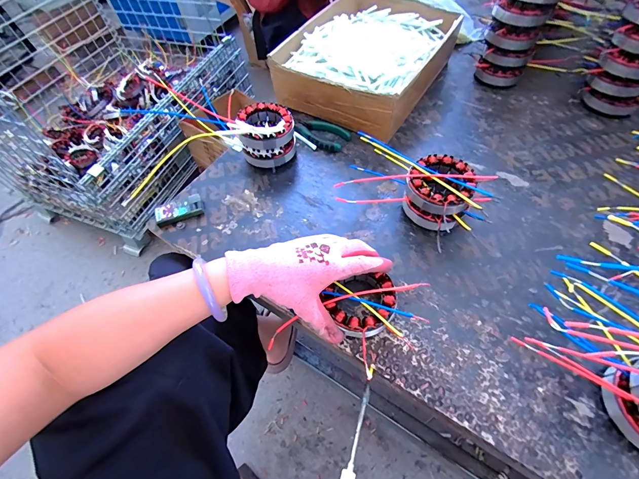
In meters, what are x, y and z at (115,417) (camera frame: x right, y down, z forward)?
(-0.198, 0.173, 0.302)

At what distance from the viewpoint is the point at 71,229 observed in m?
1.224

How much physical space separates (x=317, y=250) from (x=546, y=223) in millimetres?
336

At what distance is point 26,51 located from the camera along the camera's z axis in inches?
54.25

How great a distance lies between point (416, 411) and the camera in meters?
0.789

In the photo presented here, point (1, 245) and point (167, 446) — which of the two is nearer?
point (167, 446)

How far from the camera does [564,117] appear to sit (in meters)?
0.556

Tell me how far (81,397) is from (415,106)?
2.099ft

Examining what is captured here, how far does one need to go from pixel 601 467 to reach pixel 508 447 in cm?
8.0

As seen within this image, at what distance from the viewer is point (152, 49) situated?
1.305 m

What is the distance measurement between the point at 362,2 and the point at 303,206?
49.6 cm

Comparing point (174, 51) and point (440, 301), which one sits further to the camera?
point (174, 51)

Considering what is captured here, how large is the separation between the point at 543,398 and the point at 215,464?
0.368 metres

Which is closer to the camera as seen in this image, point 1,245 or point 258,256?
point 258,256

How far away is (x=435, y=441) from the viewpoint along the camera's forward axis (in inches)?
24.96

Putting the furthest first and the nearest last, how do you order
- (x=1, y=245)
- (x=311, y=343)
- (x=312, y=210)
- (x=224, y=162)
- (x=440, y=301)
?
(x=1, y=245) → (x=311, y=343) → (x=224, y=162) → (x=312, y=210) → (x=440, y=301)

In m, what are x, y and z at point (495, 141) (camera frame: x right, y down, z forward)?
(0.299, -0.167, 0.529)

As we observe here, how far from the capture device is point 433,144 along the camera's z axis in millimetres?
524

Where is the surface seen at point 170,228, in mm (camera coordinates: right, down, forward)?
(-217, -16, 455)

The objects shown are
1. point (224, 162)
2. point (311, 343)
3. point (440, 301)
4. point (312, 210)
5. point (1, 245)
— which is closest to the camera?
point (440, 301)

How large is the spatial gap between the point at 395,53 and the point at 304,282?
17.69 inches

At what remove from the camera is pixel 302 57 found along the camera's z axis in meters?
0.551

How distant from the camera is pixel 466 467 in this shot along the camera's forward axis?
610 millimetres
